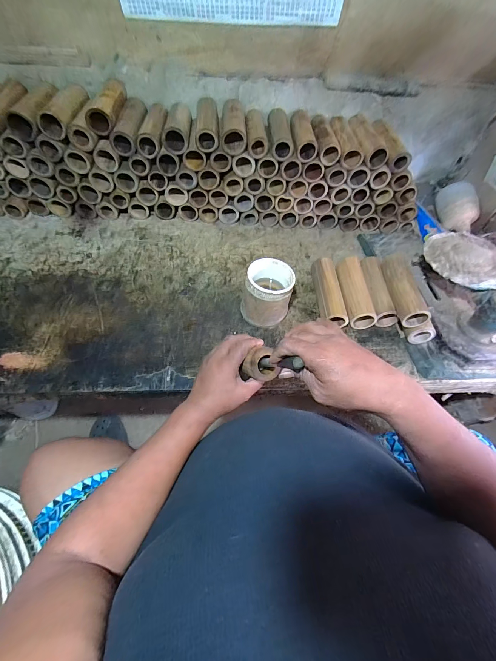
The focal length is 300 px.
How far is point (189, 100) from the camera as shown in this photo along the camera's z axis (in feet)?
2.528

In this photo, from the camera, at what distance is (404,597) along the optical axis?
20.1 centimetres

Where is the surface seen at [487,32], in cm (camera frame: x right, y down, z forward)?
(53.6, -66.6, 66.7)

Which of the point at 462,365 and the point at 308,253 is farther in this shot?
the point at 308,253

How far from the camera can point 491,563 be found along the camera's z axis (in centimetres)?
23.6

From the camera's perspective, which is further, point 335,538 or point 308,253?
point 308,253

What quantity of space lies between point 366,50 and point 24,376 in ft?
3.423

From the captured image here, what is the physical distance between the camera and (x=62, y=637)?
0.658 ft

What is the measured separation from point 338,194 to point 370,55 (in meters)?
0.311

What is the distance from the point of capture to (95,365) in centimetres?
59.7

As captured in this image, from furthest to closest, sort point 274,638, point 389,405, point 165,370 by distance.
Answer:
point 165,370
point 389,405
point 274,638

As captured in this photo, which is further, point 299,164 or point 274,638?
point 299,164

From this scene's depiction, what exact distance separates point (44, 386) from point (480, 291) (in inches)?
34.30

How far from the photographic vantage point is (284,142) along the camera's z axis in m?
0.696

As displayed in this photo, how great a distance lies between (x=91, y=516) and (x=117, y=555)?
48mm

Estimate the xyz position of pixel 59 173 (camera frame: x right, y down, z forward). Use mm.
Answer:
(-460, -383, 727)

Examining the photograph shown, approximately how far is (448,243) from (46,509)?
898 millimetres

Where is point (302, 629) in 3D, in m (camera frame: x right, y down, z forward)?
(0.033, 0.182, 0.182)

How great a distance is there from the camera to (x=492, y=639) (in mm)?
179

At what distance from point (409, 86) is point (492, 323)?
63.8 cm

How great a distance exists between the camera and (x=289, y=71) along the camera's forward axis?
2.584 feet

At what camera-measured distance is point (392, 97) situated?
778 mm

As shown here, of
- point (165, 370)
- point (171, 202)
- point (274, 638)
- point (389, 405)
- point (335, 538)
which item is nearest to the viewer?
point (274, 638)
